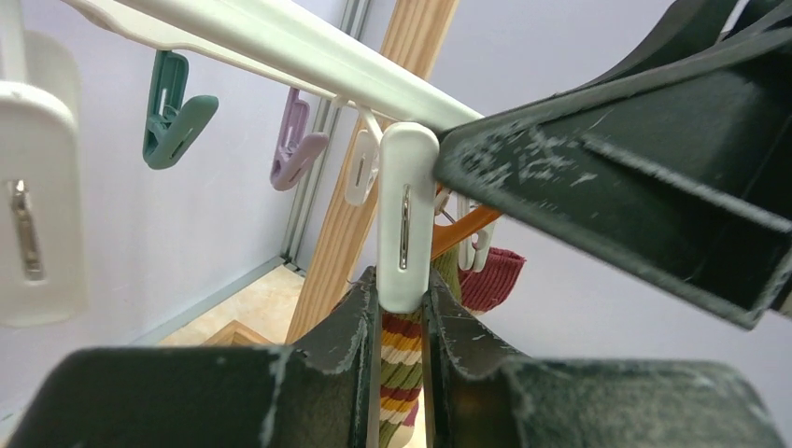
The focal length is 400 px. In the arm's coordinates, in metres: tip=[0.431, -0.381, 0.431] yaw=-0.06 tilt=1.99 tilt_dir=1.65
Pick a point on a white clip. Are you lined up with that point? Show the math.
White clip: pixel (411, 147)
Where the gripper would land if lowered vertically: (402, 276)
Error right in the picture ≈ -0.015 m, ignoring height (the point only appears right of the landing spot because of the viewpoint)
Error up in the picture ≈ -0.031 m, ignoring height (the point only appears above the landing spot because of the viewpoint)
Picture right, in the arm's axes = (cos(yaw), sin(yaw)) = (cos(-0.06), sin(-0.06)) = (0.998, -0.060)
Picture up, in the arm's axes = (-sin(yaw), cos(yaw)) = (0.060, 0.998)
Move = error right × picture right + error up × picture up = -0.015 × (0.998, -0.060) + (-0.031) × (0.060, 0.998) = (-0.017, -0.030) m
Goal = tip + move = (0.431, -0.381) + (-0.017, -0.030) = (0.414, -0.411) m
Distance to move = √((-0.017)² + (-0.030)²) = 0.034 m
Lined up (within 0.02 m)? 0.034 ≥ 0.02, so no
